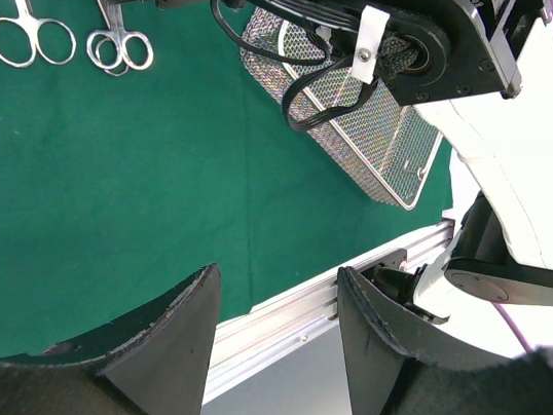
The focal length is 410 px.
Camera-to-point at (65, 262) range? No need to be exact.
About 33cm.
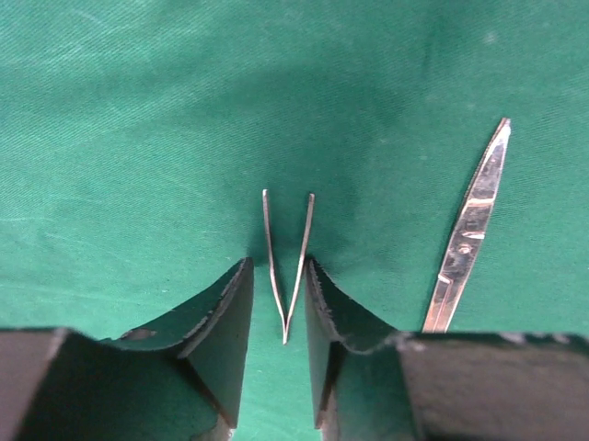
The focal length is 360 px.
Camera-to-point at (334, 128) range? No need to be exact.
About 11cm.
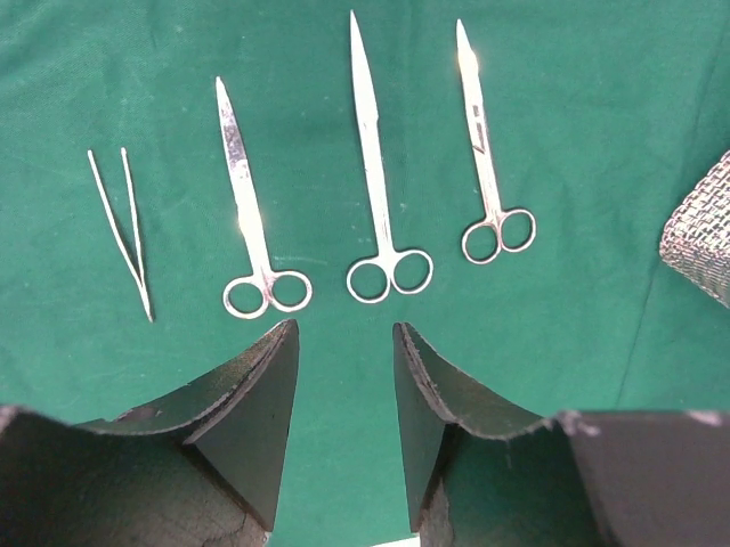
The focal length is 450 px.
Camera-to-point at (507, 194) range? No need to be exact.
About 27cm.
